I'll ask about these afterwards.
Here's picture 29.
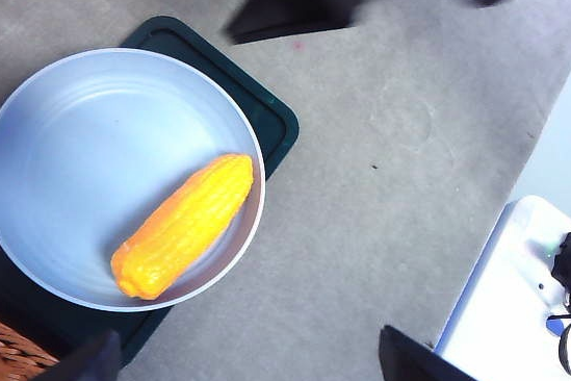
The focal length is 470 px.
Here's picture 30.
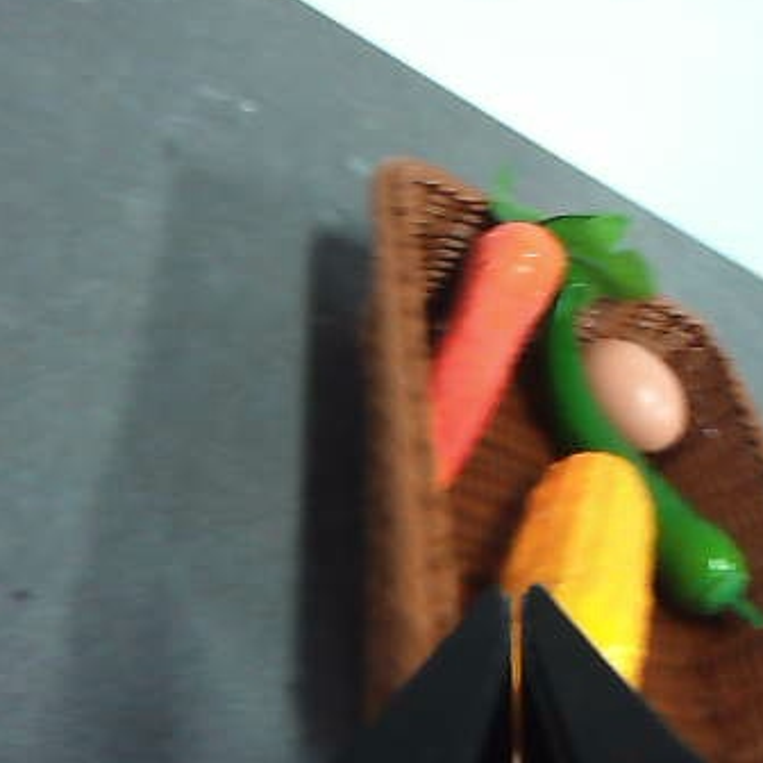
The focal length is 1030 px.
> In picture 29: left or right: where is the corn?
left
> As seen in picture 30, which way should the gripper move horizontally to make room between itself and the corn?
left
